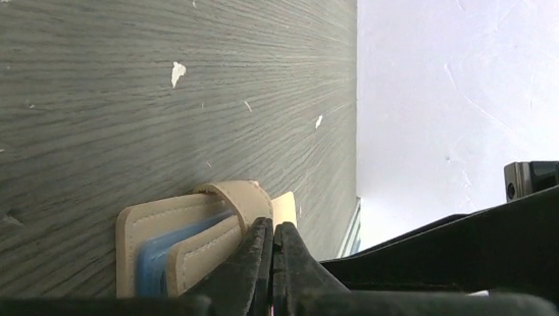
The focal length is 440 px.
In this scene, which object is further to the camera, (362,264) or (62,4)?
(362,264)

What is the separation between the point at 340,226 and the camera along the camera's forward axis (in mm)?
459

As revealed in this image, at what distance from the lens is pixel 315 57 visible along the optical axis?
1.001ft

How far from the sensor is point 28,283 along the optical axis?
7.8cm

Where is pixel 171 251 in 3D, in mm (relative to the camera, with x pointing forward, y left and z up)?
(113, 28, -24)

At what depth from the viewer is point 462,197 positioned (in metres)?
0.647

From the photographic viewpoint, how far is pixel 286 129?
239 mm

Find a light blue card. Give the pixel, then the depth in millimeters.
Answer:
(151, 265), 110 millimeters

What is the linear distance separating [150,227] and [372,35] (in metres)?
0.580

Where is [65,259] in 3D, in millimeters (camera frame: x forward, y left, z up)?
(86, 43, -20)

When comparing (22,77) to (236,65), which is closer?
(22,77)

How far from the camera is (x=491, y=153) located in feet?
2.043

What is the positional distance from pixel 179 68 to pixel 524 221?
0.099 m

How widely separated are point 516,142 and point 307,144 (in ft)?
1.459

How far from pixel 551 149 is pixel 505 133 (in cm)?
6.3

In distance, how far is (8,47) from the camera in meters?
0.074

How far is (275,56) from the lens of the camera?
21.8cm
